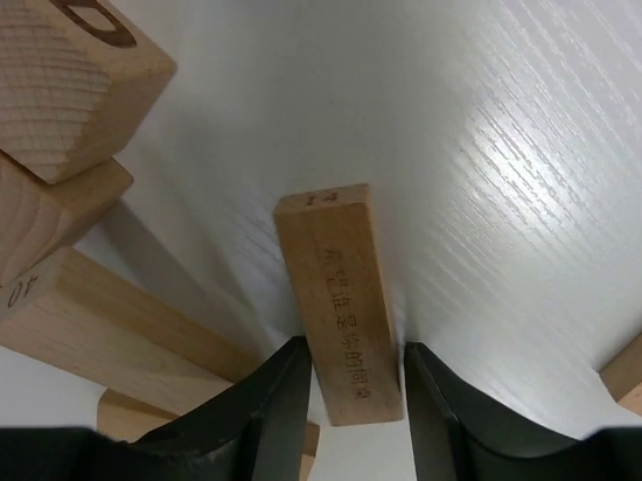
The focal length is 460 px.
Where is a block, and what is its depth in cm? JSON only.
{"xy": [326, 236], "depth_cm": 11.4}
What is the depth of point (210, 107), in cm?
11.5
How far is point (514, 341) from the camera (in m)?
0.146
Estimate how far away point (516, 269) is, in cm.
13.3
